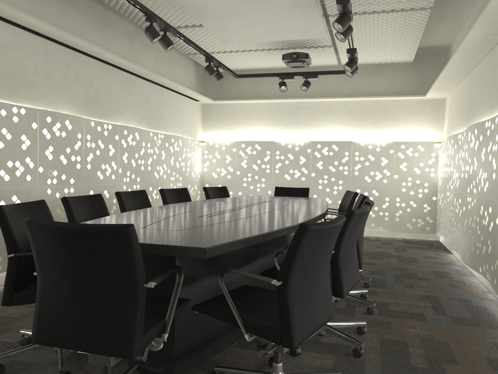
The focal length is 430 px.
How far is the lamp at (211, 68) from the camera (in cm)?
443.0
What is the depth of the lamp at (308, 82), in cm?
502.7
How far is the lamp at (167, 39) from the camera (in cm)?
348.5
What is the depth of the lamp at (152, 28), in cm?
327.0
